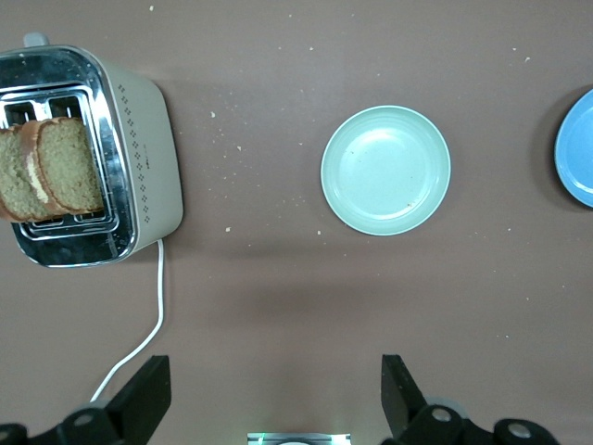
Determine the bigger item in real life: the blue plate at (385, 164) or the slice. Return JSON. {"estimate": "blue plate"}
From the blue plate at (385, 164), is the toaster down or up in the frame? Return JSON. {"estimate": "up"}
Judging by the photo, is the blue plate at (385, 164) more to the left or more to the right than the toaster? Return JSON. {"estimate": "right"}
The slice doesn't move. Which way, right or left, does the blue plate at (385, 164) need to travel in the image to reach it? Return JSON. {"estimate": "left"}
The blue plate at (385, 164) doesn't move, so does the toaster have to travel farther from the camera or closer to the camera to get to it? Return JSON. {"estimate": "farther"}
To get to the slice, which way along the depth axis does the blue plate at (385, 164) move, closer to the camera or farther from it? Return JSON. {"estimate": "closer"}
